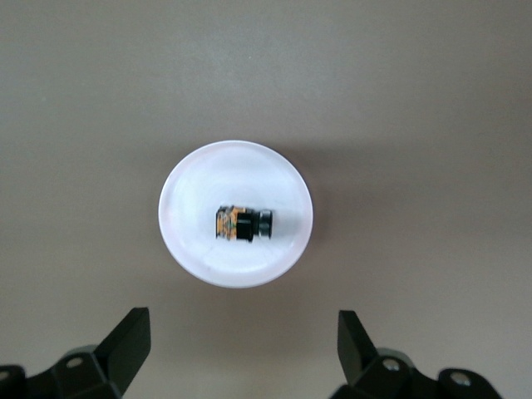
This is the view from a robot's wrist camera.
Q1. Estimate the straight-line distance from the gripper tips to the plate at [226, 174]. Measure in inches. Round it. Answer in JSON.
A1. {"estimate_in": 10}

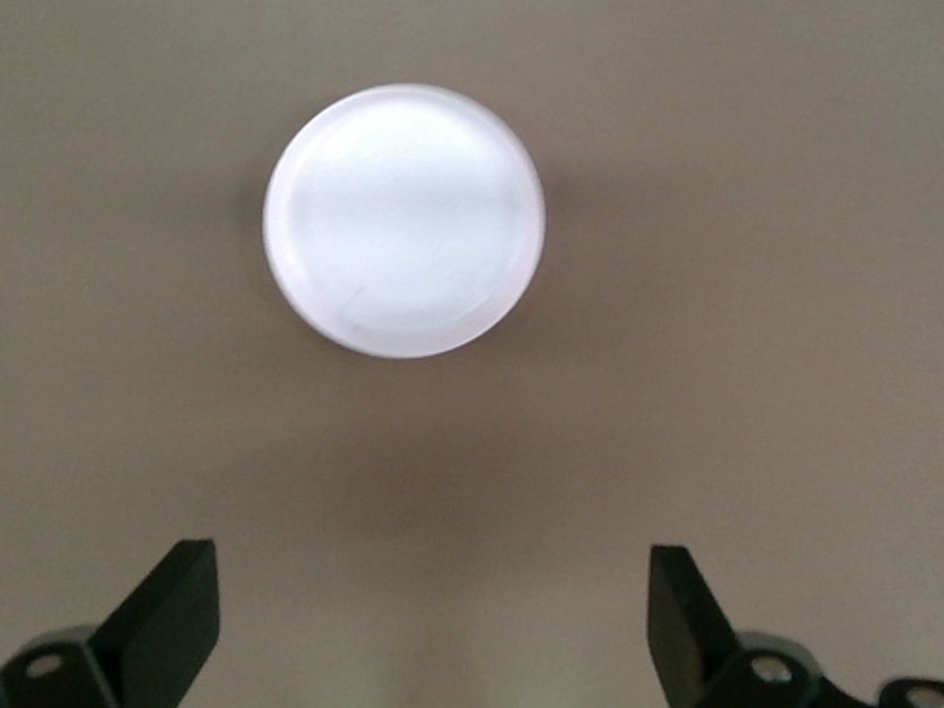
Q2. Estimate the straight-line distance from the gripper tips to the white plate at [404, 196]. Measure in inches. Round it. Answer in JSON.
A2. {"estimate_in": 14}

